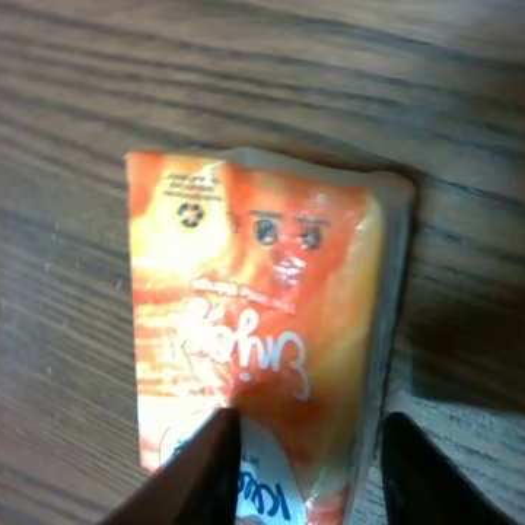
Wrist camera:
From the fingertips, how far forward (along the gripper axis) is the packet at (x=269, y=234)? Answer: 0.7 centimetres.
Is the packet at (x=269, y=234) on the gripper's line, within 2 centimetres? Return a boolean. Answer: False
